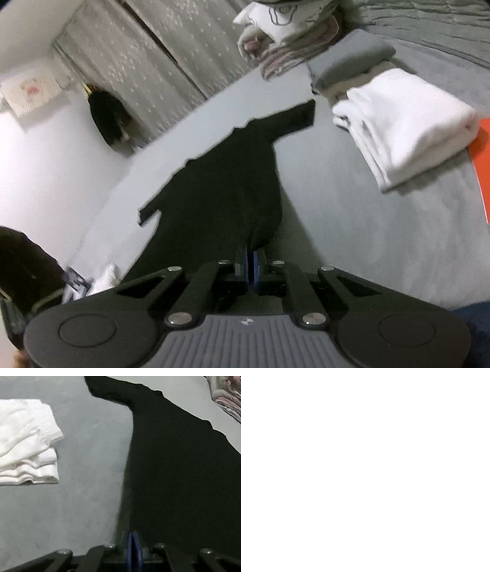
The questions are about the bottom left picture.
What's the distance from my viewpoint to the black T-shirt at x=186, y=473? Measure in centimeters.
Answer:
approx. 41.2 cm
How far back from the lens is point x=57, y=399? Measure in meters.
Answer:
approx. 0.382 m
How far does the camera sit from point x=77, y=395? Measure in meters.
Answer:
approx. 0.423 m
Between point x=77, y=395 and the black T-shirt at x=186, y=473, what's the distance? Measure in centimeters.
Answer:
approx. 28.3 cm
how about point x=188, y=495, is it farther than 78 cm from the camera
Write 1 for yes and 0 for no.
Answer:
0
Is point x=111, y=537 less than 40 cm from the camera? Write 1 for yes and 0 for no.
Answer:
1
